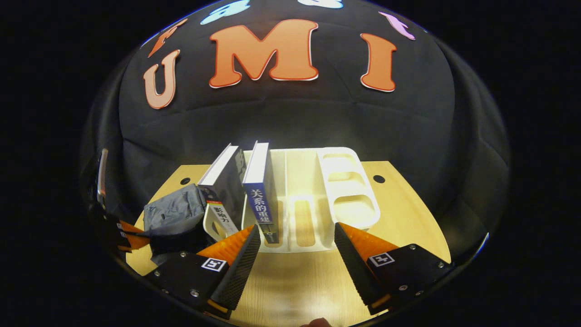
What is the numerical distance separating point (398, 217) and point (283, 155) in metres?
0.443

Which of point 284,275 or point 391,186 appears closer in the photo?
point 284,275

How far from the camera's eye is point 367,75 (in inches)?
13.88

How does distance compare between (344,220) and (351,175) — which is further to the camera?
(351,175)

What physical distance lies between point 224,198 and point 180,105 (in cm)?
49.6

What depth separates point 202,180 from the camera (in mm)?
187

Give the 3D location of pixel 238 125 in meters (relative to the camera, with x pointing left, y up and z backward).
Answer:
(0.197, 0.174, -0.494)

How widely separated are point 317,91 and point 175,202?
2.101ft

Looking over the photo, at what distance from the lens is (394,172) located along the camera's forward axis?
1.864 ft

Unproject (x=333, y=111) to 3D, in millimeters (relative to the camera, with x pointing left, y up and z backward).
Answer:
(-147, 221, -467)

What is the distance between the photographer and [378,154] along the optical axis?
61.5 centimetres

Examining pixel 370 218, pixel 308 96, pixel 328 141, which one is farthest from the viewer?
pixel 328 141

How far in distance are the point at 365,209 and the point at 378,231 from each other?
0.174 meters

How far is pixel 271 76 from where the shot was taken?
36.6cm

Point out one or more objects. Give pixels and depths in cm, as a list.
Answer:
- dark book (227,180): 23.3 cm
- schoolbag (175,210): 33.5 cm
- blue book (258,188): 19.7 cm
- bookshelf (347,182): 31.8 cm

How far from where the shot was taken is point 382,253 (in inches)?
2.60

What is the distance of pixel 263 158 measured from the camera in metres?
0.252

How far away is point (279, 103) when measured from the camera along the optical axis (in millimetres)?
442
